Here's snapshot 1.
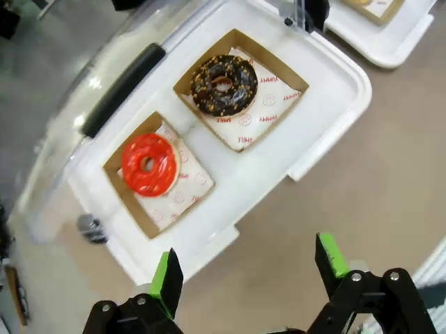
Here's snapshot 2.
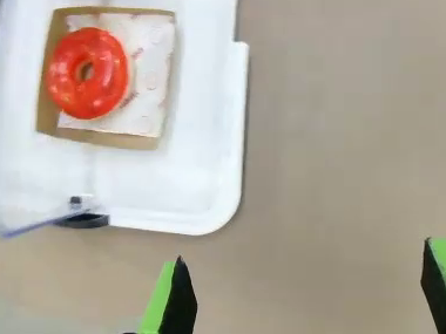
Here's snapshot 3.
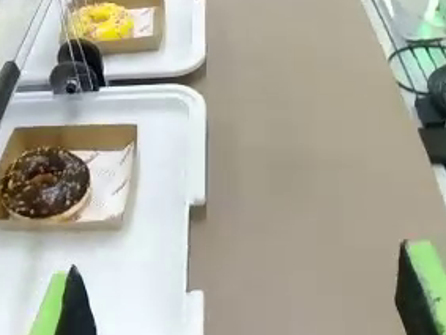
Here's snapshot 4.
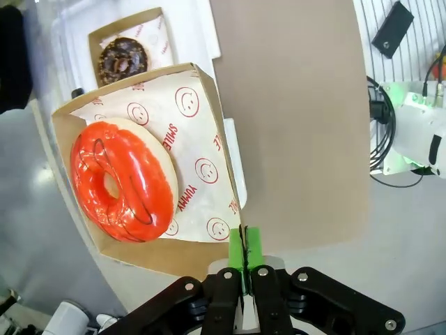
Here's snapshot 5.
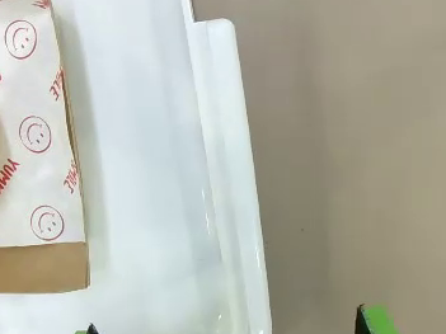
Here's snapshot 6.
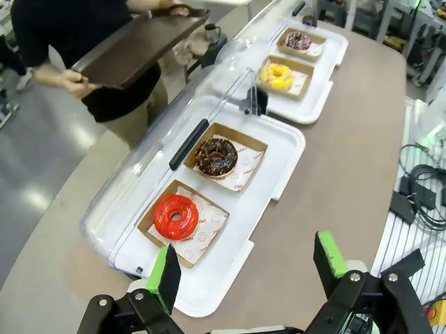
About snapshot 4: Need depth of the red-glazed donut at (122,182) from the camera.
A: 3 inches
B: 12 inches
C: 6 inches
C
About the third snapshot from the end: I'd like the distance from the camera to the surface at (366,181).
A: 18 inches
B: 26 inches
A
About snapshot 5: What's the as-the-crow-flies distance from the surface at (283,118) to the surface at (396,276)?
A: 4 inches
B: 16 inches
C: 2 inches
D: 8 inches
A
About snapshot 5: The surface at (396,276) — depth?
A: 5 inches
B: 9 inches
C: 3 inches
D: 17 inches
B
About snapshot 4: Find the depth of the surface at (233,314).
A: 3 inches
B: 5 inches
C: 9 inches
A
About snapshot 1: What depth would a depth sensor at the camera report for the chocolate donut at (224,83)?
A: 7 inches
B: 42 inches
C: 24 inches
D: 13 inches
D
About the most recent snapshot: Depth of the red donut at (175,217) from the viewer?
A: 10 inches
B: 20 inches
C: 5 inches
B
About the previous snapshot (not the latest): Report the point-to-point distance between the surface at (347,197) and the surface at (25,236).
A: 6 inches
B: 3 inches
A
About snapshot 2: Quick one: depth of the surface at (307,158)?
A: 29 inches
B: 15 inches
B
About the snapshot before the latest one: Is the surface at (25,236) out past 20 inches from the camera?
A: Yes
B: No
B
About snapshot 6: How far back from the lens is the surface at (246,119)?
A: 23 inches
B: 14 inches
A
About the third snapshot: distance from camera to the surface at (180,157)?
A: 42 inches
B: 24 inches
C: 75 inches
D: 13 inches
B
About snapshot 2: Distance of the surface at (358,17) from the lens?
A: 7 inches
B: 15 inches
B
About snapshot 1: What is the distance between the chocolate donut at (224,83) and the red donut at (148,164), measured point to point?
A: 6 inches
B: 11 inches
A
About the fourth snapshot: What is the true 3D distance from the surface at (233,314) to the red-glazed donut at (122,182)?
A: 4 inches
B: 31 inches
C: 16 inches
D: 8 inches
A
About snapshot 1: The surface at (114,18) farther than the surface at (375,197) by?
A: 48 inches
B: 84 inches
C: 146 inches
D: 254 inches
A
